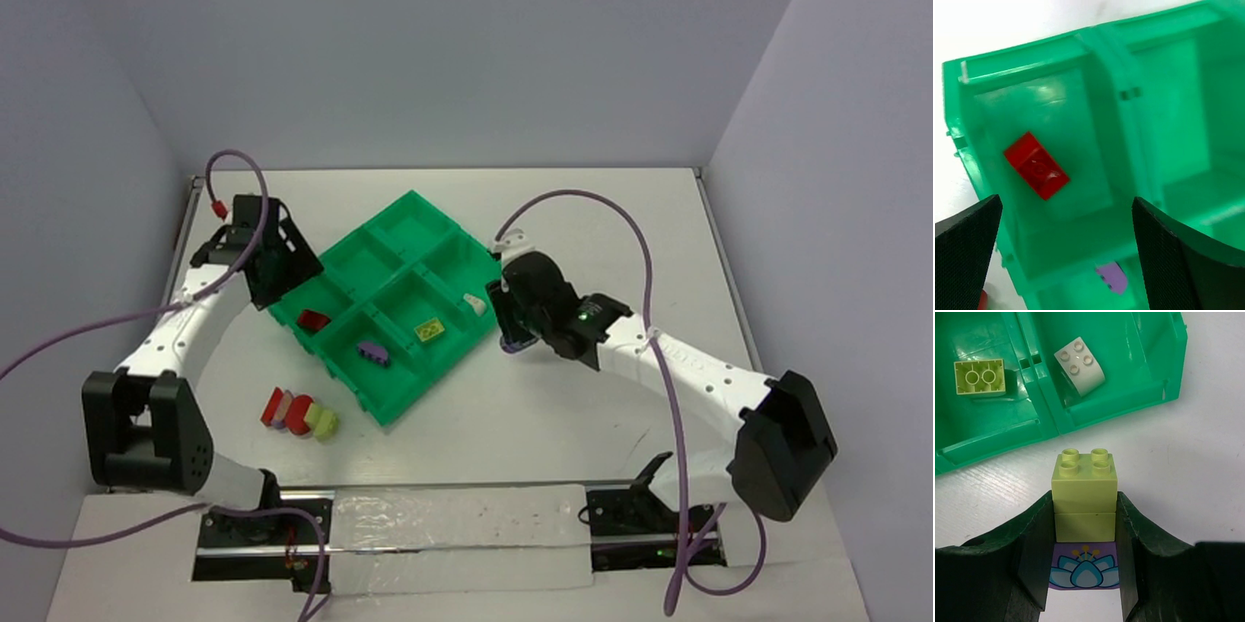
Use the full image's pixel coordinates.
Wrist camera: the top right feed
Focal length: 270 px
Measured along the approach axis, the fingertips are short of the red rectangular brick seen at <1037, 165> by 74 millimetres.
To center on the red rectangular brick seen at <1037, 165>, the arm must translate left.
